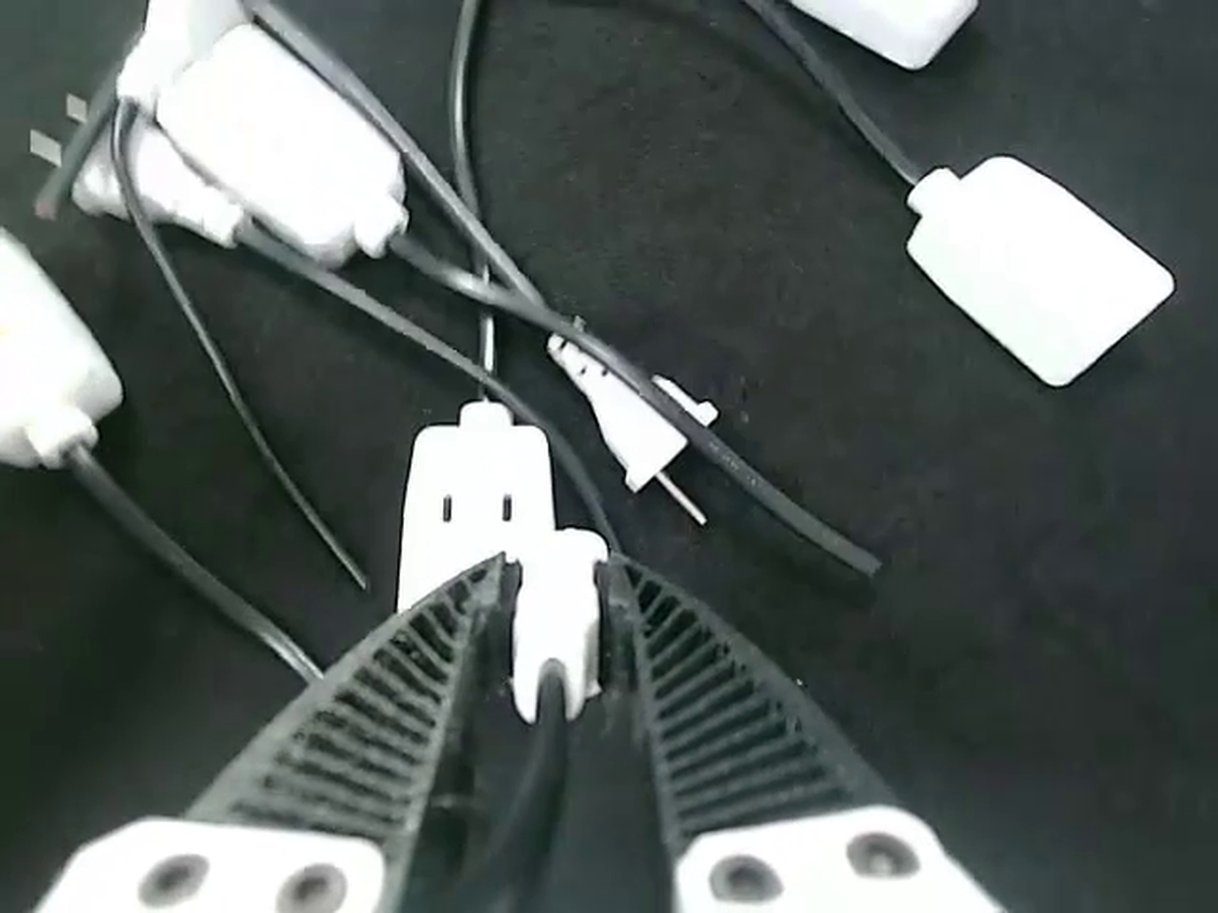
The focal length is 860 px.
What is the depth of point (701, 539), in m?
0.187
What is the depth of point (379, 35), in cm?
20.8
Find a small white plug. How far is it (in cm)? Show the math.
Pixel: (556, 626)
Endpoints: (513, 623), (599, 628)
Apparent span = √((599 - 513)² + (628 - 623)²) = 86 px
True span ≈ 1.2 cm
Depth = focal length · true span / apparent span = 860 · 1.2 / 86 = 12.0 cm
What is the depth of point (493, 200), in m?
0.201
